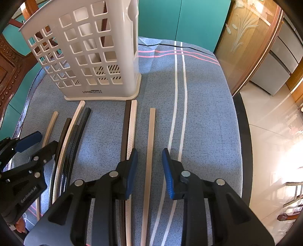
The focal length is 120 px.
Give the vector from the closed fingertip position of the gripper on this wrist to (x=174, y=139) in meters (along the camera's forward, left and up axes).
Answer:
(0.005, -0.027, 0.017)

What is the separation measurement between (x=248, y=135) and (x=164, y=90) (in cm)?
84.0

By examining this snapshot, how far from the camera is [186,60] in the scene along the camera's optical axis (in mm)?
184

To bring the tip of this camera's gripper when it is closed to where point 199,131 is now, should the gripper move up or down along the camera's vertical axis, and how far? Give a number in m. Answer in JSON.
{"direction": "up", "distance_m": 0.026}

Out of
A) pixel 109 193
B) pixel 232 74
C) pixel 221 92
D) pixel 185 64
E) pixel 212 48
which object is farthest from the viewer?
pixel 212 48

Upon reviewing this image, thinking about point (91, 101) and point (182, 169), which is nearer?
point (182, 169)

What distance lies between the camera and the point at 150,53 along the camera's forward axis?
20.2 centimetres

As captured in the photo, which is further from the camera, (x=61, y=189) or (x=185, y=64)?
(x=185, y=64)

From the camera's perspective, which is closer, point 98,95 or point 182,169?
point 182,169

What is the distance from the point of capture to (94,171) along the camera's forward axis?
0.117 metres

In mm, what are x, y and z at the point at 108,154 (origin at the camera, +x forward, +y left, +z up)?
(127, 49, -37)

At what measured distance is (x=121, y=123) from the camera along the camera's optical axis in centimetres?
14.5

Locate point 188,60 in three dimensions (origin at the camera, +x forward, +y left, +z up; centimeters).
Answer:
(18.4, -7.0, 11.4)

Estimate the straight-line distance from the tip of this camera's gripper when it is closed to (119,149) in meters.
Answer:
0.037

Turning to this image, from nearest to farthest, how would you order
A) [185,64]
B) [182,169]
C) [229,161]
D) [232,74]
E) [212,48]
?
[182,169] < [229,161] < [185,64] < [232,74] < [212,48]

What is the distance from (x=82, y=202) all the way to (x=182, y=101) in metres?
0.155

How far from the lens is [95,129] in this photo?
14.1 cm

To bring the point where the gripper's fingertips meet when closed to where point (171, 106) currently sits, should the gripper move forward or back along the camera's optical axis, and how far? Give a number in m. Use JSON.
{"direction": "forward", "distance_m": 0.023}

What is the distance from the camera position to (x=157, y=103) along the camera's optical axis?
155 millimetres

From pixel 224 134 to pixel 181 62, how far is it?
0.454 feet

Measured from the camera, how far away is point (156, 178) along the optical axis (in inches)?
4.51

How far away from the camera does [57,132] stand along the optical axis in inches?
5.40

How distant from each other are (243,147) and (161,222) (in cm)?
77.5

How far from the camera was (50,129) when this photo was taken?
0.137 meters

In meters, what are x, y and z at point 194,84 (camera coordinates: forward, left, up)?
(0.163, -0.069, 0.059)

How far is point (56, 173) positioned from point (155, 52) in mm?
266

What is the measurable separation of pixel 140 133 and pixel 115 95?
0.067 metres
